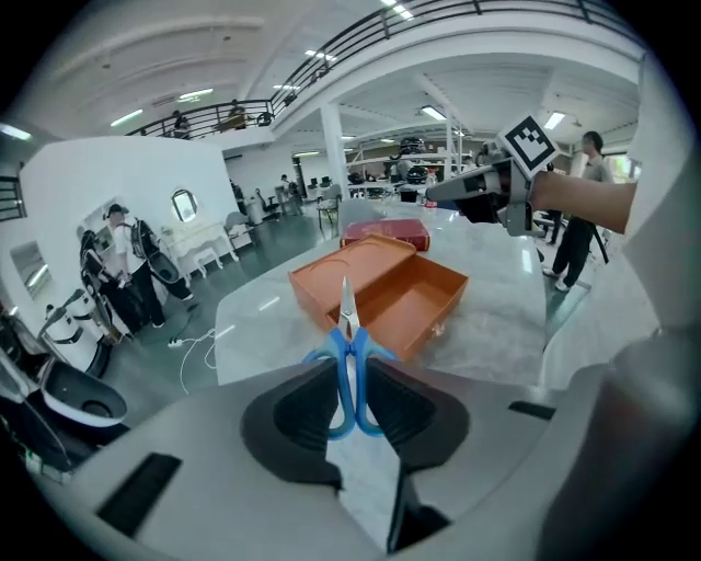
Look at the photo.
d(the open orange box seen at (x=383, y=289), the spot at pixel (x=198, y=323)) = 2.08 m
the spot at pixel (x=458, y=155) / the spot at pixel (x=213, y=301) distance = 3.86 m
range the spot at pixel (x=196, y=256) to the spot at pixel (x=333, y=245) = 2.86 m
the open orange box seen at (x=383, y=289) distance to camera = 0.34 m
